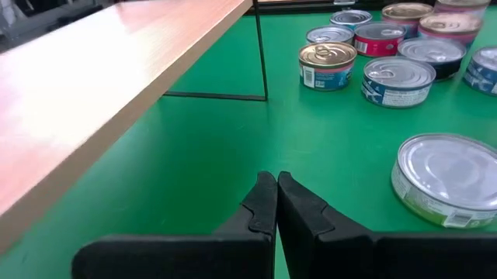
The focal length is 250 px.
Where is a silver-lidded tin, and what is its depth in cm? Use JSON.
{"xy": [444, 173], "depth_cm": 21.8}
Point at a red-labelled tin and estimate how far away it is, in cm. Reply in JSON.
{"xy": [378, 35], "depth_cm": 47.2}
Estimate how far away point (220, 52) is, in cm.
57.8
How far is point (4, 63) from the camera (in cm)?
23.4
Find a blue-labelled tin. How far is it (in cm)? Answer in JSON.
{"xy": [480, 76], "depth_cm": 35.5}
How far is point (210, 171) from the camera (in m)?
0.31
